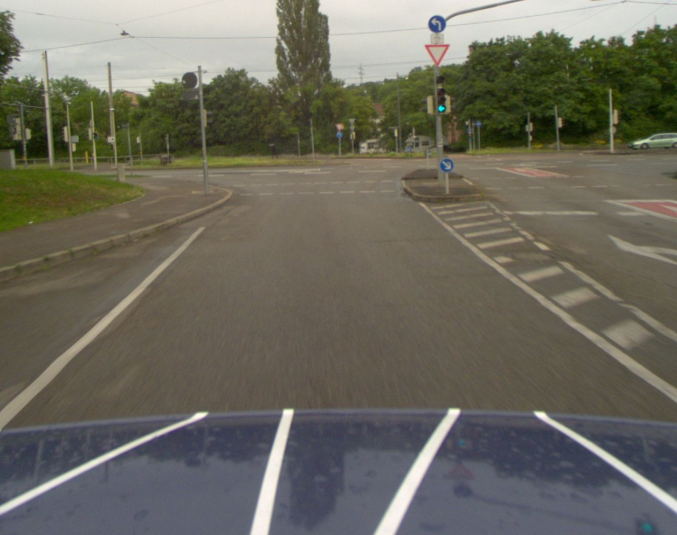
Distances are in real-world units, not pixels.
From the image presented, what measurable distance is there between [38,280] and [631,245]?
30.2 ft

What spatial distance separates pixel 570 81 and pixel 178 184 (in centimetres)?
4784

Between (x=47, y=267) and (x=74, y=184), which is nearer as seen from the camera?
(x=47, y=267)

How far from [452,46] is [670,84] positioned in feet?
181

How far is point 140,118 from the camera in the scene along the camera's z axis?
198ft

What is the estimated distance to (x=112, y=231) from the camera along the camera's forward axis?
394 inches

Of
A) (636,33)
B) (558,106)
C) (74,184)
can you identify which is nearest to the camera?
(74,184)

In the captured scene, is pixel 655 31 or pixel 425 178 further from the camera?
pixel 655 31

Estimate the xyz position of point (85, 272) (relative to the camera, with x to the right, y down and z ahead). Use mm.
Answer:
(-3808, 72, 7143)

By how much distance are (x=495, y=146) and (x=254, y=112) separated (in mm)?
27065

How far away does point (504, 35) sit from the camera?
57.9 meters

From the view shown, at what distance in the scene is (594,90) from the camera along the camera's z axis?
180 ft

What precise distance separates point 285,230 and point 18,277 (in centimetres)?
505

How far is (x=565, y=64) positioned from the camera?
53177mm

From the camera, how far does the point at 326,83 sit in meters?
57.2

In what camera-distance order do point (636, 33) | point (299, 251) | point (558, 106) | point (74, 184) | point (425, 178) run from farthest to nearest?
point (636, 33) > point (558, 106) > point (425, 178) > point (74, 184) > point (299, 251)

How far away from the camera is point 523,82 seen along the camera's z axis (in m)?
53.5

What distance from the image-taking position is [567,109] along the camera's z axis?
2040 inches

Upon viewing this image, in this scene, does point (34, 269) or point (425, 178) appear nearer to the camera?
point (34, 269)

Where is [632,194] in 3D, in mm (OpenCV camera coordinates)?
(8416, -2208, 15068)

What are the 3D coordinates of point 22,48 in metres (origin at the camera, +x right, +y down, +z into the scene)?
(-11.79, -7.95, 15.93)

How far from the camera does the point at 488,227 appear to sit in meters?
10.3

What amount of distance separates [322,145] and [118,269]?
172 feet
